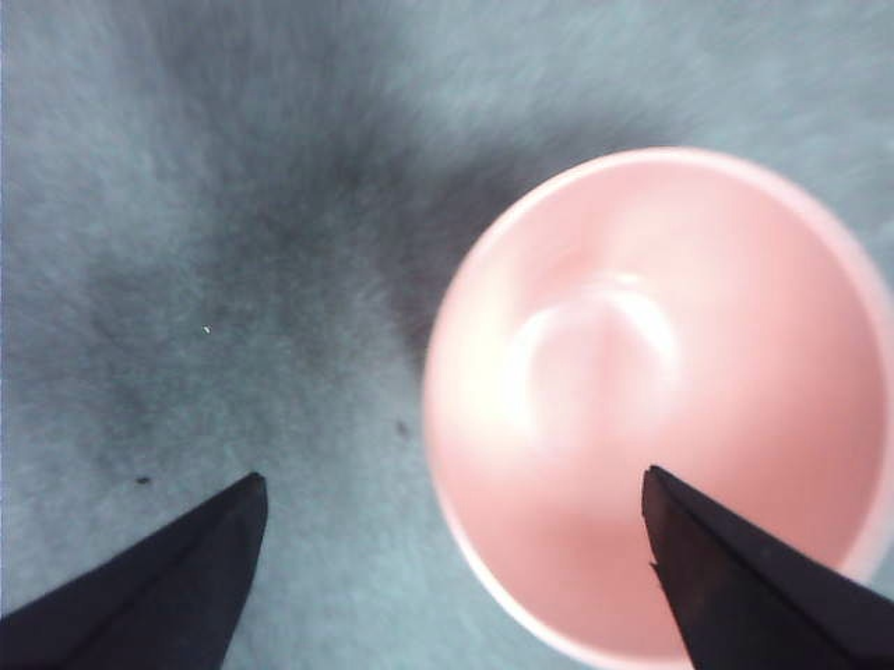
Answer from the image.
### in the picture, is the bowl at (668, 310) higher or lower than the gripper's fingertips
In the picture, the bowl at (668, 310) appears higher than the gripper's fingertips.

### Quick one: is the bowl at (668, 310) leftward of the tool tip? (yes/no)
No.

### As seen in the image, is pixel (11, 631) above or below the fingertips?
Pixel (11, 631) appears below the fingertips in the image.

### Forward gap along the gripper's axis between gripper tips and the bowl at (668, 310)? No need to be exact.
Around 8 centimetres forward.

